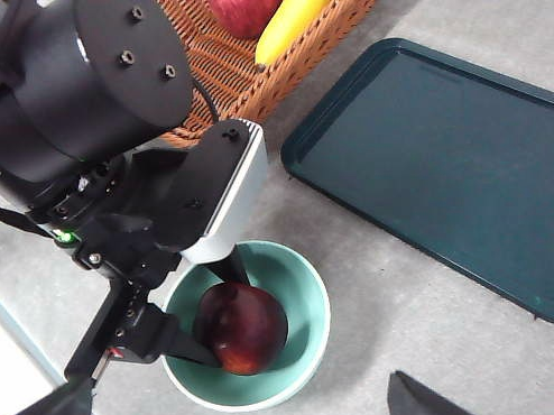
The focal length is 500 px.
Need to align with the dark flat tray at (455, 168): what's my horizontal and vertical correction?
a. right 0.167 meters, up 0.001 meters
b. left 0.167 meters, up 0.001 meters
a. right 0.167 meters, up 0.001 meters
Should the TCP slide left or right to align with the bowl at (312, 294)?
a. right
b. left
a. right
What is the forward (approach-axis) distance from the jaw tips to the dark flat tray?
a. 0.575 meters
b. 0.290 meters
b. 0.290 meters
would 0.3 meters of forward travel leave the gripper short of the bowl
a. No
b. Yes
a. No
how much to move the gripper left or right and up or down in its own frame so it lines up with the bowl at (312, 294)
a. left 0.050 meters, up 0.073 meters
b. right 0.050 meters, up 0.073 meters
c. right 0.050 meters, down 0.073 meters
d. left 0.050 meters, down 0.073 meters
c. right 0.050 meters, down 0.073 meters
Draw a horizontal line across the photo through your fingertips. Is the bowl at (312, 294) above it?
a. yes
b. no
a. yes
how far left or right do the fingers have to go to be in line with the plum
left 0.001 meters
